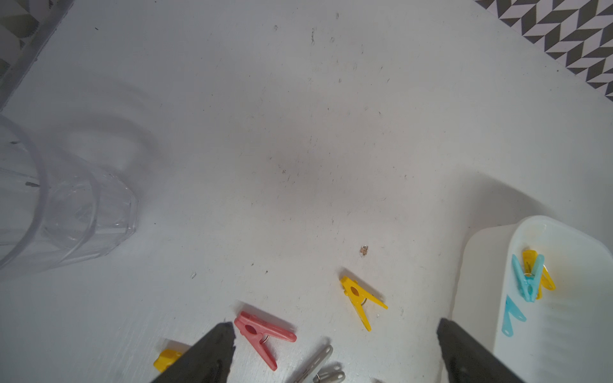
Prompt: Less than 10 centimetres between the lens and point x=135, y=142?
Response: no

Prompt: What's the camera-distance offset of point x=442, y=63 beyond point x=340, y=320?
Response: 7.9 centimetres

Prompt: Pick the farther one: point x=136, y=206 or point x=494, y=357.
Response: point x=136, y=206

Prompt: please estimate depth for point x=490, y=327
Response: 20.1 centimetres

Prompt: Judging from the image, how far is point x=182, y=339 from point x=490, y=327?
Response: 28.0 centimetres

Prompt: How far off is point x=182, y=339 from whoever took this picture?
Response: 18.6 centimetres

